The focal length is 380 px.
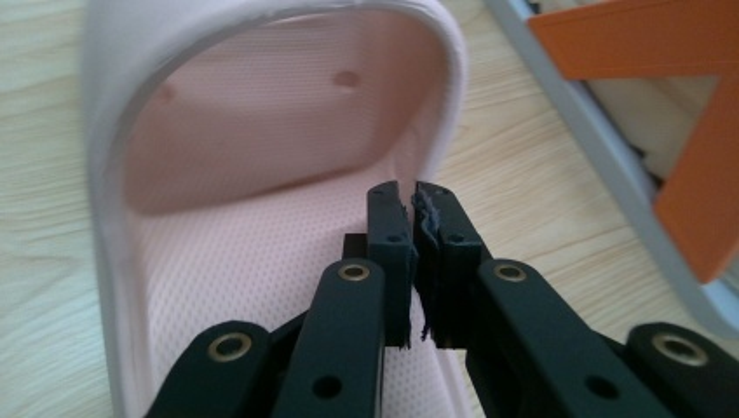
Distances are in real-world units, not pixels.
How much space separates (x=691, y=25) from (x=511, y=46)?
0.079m

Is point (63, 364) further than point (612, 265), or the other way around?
point (612, 265)

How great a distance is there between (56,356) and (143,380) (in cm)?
3.9

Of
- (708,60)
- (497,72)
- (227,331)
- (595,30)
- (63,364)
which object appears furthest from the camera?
(497,72)

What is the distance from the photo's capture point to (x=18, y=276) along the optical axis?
113 mm

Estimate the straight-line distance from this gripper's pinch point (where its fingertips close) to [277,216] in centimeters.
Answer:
4.3

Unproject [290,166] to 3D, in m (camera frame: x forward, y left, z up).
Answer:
(0.137, 0.029, 0.016)

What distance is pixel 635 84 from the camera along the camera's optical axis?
161 mm

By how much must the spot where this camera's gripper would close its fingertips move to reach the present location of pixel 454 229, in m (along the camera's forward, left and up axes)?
(-0.026, -0.009, -0.003)

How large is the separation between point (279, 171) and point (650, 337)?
0.369 ft

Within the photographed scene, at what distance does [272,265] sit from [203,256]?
0.020 m

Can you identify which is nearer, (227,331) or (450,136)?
(227,331)

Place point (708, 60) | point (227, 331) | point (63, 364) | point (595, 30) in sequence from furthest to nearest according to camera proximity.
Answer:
point (595, 30) → point (708, 60) → point (63, 364) → point (227, 331)

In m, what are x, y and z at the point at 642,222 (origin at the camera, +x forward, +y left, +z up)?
(0.170, -0.124, -0.006)

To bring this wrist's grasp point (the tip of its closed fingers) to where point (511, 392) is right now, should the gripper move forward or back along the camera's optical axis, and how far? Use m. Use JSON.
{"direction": "back", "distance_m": 0.047}

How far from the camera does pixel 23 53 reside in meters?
0.136

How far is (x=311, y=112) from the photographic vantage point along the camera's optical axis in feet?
0.474

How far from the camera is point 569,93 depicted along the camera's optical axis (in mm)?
180

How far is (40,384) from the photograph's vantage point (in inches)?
4.15

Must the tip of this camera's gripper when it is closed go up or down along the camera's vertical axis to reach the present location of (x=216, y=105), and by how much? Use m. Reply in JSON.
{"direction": "up", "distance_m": 0.038}

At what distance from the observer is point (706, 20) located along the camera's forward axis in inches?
5.01

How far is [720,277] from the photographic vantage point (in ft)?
0.536

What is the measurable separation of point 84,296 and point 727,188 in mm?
222

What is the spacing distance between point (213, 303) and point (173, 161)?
48 mm

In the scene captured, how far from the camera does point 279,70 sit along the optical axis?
0.144 metres

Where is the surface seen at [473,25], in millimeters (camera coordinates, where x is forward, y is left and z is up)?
(196, -54, 96)
